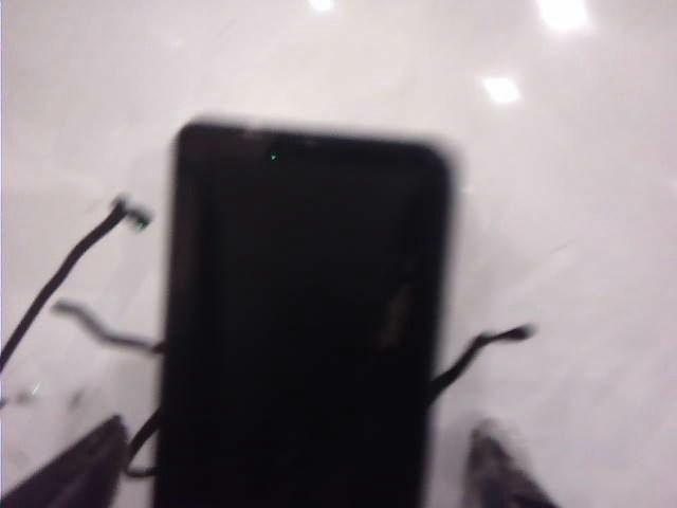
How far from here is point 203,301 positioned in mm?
121

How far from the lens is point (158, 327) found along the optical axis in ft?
0.418

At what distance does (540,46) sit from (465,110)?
0.069 feet

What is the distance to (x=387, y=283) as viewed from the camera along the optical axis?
0.115 meters

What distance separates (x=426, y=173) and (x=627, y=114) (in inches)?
1.80

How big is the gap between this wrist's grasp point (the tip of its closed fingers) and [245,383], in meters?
0.029

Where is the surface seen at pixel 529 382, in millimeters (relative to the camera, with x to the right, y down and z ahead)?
(43, 30, 113)

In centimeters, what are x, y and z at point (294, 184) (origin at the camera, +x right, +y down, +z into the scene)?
(-1.2, -1.7, 11.8)

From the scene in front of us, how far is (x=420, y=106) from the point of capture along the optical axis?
0.379ft

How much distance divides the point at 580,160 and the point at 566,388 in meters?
0.053

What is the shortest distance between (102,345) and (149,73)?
7.3cm

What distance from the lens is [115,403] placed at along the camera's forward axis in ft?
0.421

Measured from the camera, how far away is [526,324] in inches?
4.44

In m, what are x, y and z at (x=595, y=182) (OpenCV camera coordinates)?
(0.057, -0.016, 0.110)

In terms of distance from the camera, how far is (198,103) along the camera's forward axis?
125 mm

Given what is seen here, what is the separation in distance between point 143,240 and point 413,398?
0.081 metres

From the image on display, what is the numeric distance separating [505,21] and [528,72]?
13mm

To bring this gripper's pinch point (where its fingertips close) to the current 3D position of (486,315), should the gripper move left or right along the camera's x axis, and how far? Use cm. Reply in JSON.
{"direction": "right", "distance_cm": 4.3}

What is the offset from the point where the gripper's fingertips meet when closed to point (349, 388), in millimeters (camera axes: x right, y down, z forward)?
(10, -4, 21)

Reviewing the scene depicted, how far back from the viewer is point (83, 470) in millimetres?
79

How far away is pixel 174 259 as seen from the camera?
0.125 meters
